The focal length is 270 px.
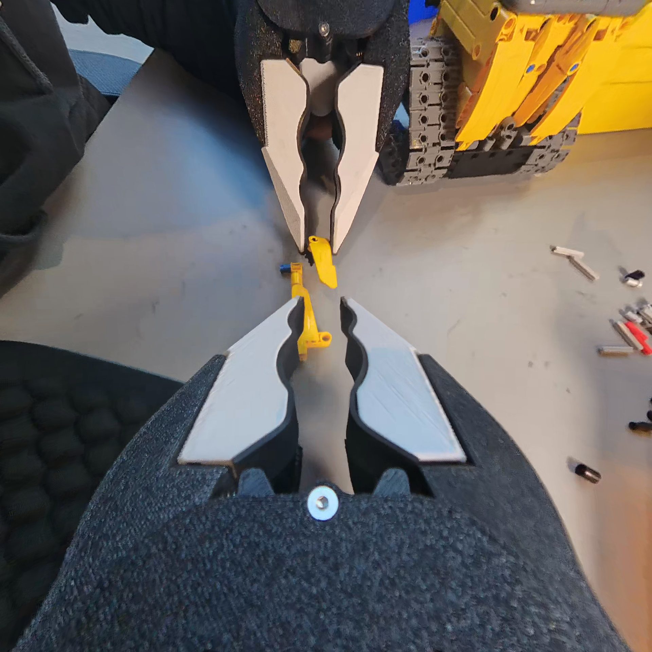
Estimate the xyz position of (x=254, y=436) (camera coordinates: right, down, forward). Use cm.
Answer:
(-1.8, 2.7, 6.7)

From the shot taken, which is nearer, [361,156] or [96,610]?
[96,610]

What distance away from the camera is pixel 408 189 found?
0.794 feet

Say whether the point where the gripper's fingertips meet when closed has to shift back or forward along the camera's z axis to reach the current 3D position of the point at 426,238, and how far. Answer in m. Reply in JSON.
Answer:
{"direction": "forward", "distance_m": 0.069}

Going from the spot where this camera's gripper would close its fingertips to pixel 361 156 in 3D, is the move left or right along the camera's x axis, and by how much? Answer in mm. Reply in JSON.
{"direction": "right", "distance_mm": 21}

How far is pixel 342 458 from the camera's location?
0.153 metres

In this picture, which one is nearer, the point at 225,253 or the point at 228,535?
the point at 228,535

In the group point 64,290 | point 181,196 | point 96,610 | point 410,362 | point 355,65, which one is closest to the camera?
point 96,610

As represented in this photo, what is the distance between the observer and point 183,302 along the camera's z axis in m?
0.181

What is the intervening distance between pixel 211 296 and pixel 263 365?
11.5 cm

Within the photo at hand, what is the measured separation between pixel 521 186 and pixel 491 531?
0.307 metres

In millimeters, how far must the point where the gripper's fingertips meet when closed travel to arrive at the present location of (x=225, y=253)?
94

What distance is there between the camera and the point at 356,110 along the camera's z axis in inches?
6.11

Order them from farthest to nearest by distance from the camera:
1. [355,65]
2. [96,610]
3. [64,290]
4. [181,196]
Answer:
[181,196] > [64,290] > [355,65] > [96,610]

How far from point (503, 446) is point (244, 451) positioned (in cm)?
6.2

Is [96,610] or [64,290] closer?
[96,610]

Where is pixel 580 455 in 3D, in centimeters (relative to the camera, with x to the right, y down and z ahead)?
(15.4, 7.8, 16.6)

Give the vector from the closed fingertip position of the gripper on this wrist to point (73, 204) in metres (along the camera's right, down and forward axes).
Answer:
(-0.186, -0.076, 0.049)

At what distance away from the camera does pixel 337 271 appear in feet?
0.662

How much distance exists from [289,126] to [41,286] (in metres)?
0.185

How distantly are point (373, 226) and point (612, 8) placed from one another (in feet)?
0.553

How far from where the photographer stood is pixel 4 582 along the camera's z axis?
0.107 metres

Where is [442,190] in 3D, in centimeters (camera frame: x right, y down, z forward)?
(10.4, -12.1, 24.5)

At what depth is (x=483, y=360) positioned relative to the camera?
7.26 inches

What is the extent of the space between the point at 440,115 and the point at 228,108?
0.194 m

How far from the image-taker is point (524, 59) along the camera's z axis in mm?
161

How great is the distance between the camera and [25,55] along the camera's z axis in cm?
17.3
